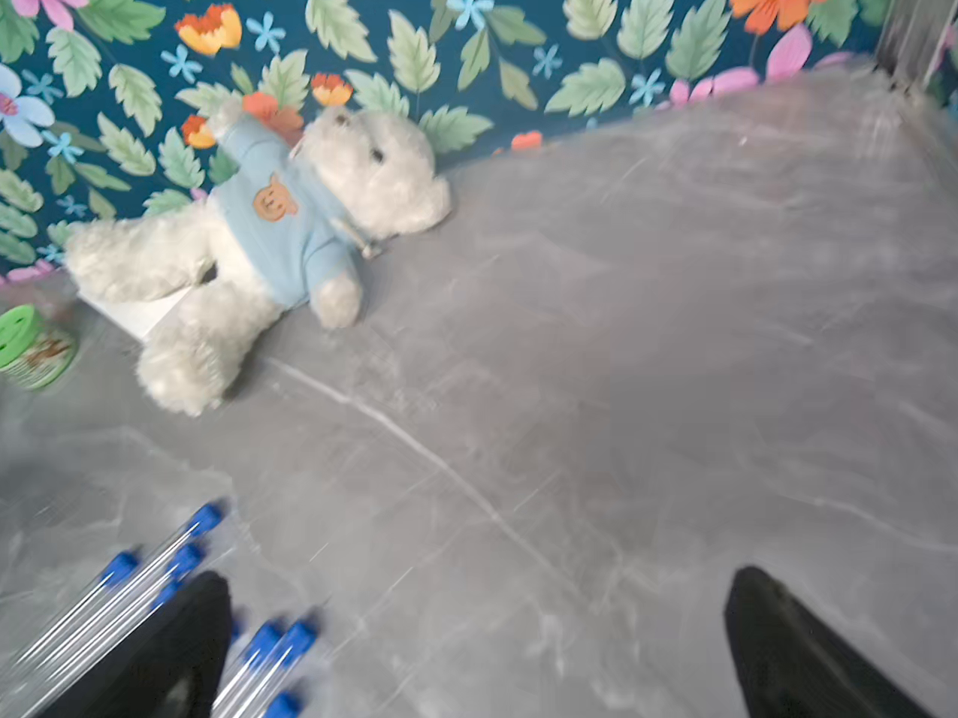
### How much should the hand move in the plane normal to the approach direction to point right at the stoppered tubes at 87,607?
0.270 m left; 0.248 m down

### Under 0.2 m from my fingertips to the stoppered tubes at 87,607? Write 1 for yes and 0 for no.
0

